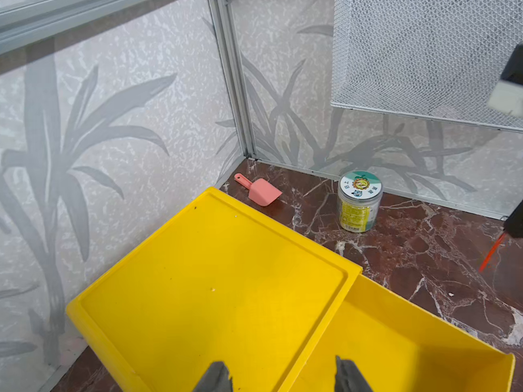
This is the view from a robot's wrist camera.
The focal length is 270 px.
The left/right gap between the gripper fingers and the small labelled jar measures 5.8 inches to the right.
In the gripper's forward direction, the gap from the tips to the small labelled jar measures 16.2 inches.
